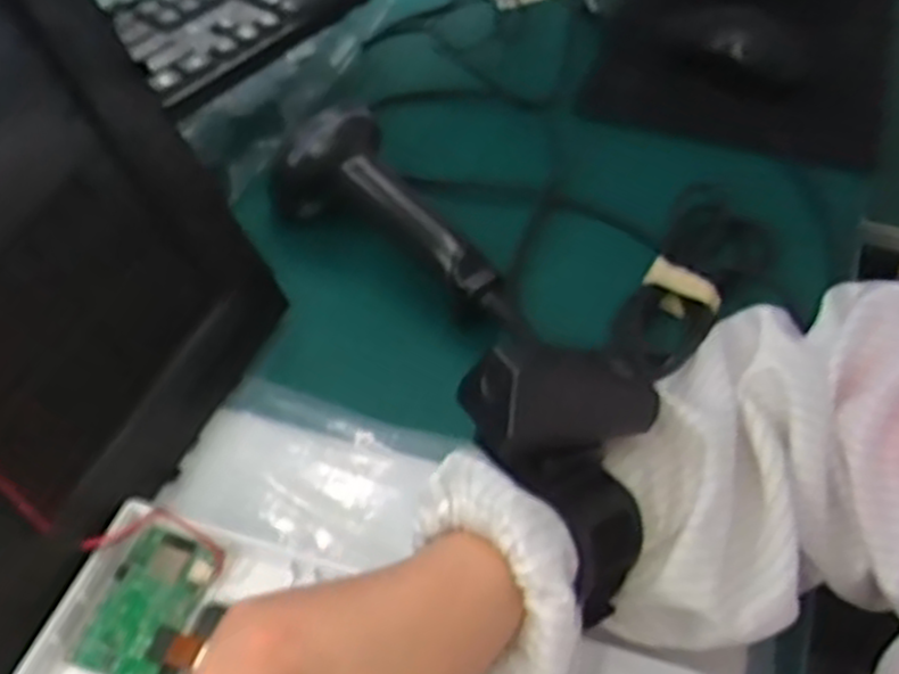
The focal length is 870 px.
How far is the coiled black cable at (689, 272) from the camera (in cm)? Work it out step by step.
Opposite edges: (739, 214), (619, 372)
Physical span ≈ 11.2 cm
Span in the image = √((739 - 619)² + (372 - 214)²) = 198 px
Distance from the camera = focal length × physical span / span in the image = 870 × 11.2 / 198 = 49.2 cm
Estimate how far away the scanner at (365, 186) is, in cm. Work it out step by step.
Opposite edges: (326, 108), (490, 315)
Physical span ≈ 15.0 cm
Span in the image = √((490 - 326)² + (315 - 108)²) = 264 px
Distance from the camera = focal length × physical span / span in the image = 870 × 15.0 / 264 = 49.4 cm
